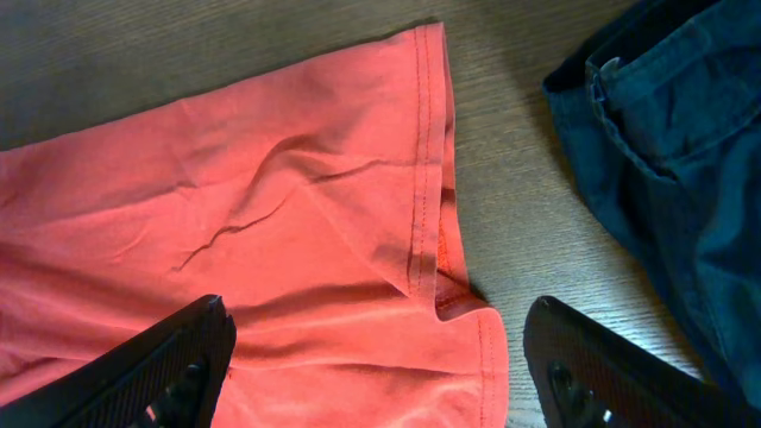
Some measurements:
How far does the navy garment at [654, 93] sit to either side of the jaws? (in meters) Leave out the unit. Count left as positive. -0.086
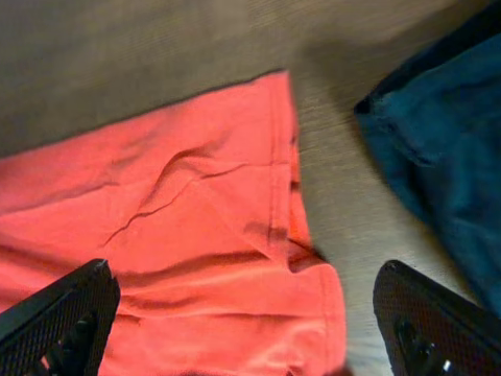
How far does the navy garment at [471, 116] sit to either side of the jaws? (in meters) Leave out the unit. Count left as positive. -0.119
